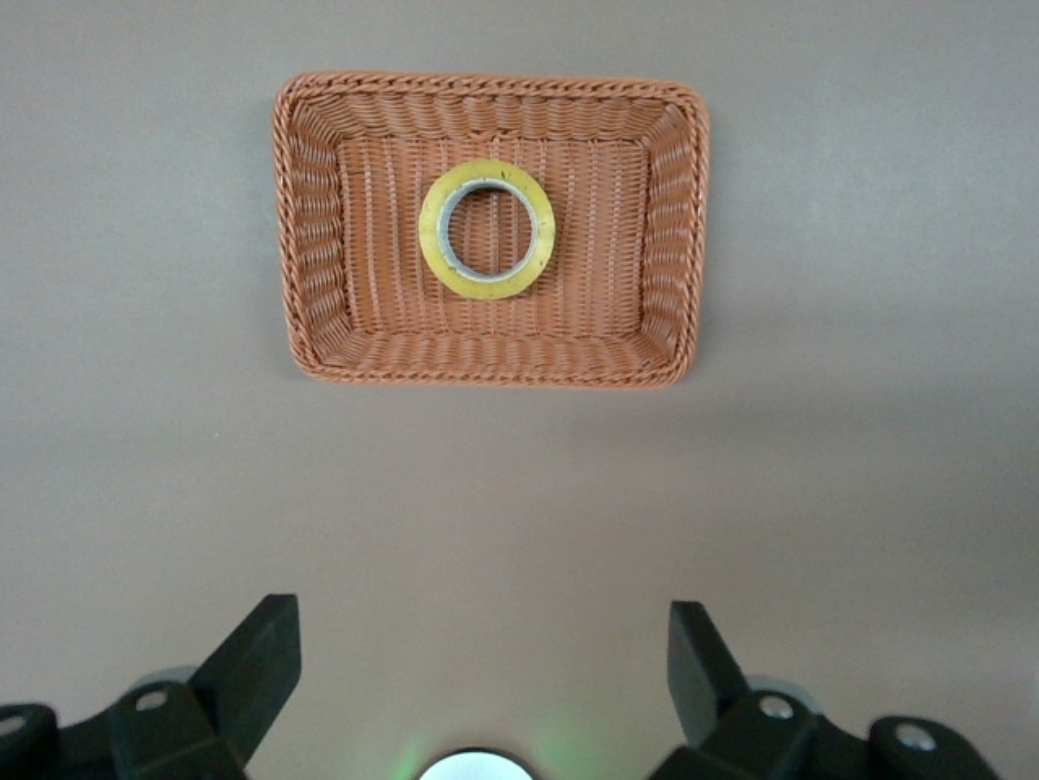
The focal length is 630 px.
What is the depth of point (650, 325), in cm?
57.7
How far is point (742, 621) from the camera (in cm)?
66.2
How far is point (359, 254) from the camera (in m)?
0.571
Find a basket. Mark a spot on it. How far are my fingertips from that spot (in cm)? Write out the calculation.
Where the fingertips would meet: pixel (485, 635), depth ≈ 16.4 cm
Basket: pixel (682, 228), depth ≈ 52.4 cm
Forward = object depth - fingertip depth = 52.4 - 16.4 = 36.0 cm
Right of the fingertips ≈ 14.2 cm
Down from the fingertips ≈ -20.3 cm
Total distance = √(forward² + right² + down²) = √(36.0² + 14.2² + (-20.3)²) = 43.7 cm
